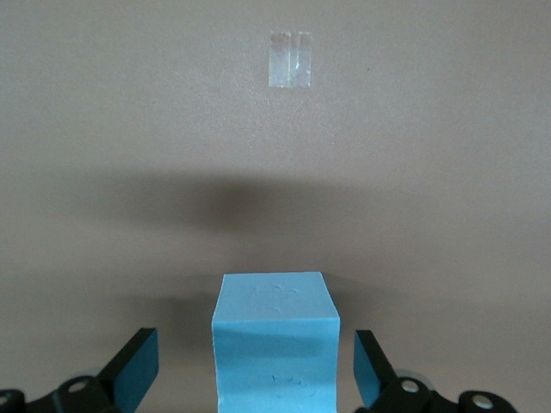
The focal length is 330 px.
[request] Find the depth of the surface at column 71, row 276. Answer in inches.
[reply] It's roughly 7.8 in from the lens.
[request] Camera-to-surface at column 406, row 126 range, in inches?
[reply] I'd estimate 7.6 in.
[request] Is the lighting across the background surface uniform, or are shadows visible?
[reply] The lighting is uneven, with soft, dark shadows visible across the surface.
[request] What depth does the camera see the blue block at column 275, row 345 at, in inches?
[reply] Its depth is about 6.0 in.
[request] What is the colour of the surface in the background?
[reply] The background surface is a greyish beige.
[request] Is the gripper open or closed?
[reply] The gripper is open.
